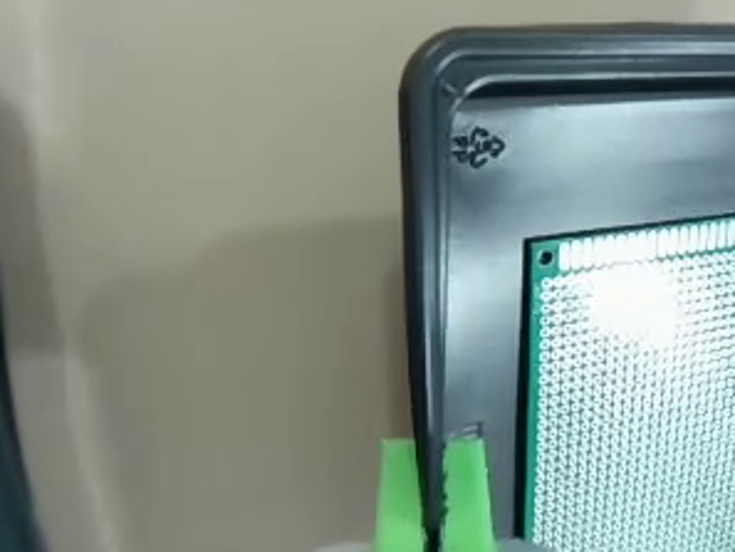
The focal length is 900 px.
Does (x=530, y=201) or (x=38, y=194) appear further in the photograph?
(x=38, y=194)

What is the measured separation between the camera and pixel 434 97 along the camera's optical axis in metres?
0.11

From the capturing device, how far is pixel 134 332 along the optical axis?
191mm

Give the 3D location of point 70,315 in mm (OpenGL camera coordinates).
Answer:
(-64, -9, -186)

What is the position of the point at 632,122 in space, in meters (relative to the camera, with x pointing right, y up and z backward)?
(0.047, 0.027, -0.151)

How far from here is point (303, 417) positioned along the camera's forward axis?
0.675 feet

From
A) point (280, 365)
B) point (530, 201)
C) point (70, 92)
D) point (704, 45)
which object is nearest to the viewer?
point (704, 45)

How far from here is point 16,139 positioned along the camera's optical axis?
0.571ft

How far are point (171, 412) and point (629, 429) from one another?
10.0 cm

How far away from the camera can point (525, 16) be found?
195 millimetres

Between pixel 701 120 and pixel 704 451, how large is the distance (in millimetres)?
70

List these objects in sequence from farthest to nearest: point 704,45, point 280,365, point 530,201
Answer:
point 280,365 → point 530,201 → point 704,45

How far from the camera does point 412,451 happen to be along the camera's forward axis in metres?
0.14

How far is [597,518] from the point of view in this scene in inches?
6.89

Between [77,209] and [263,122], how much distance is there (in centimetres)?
4.3

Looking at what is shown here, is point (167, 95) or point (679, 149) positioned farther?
point (167, 95)

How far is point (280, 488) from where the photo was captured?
0.21m

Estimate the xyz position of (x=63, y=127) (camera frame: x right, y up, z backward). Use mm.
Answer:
(-63, 30, -176)

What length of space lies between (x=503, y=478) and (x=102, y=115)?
0.11m

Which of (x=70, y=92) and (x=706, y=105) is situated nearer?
(x=706, y=105)

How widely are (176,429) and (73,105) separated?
0.07 m

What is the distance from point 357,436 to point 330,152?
6.8cm

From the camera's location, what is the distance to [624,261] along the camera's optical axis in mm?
158
